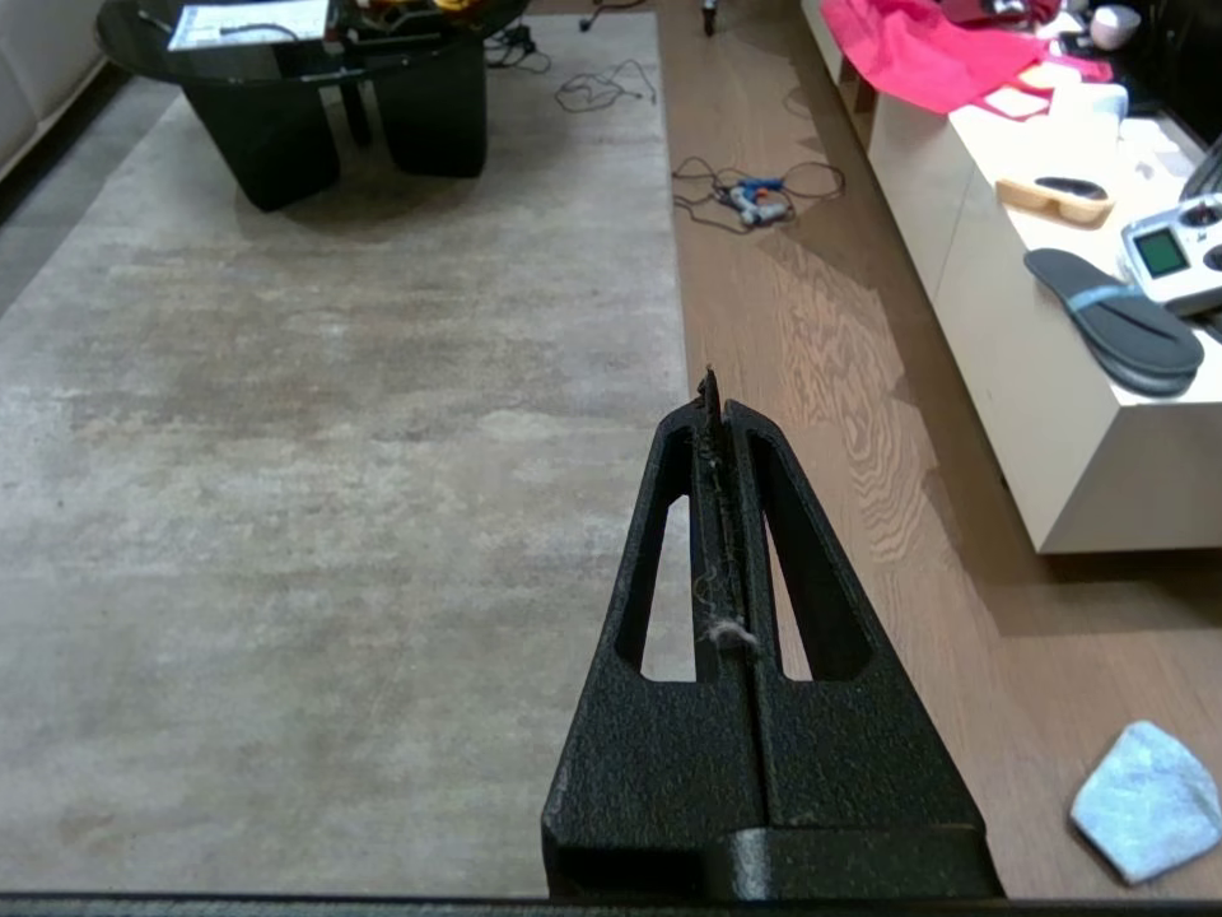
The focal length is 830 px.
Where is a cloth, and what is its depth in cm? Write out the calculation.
Location: (1148, 800)
Edges: (1100, 853), (1198, 760)
Size in the image = sqrt((1198 - 1100)^2 + (853 - 760)^2) = 135 px
True size: about 16.5 cm
Depth = focal length * true size / size in the image = 830 * 16.5 / 135 = 101.4 cm
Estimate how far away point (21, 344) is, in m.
1.63
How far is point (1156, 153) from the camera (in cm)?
131.3
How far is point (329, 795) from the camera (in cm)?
104.9
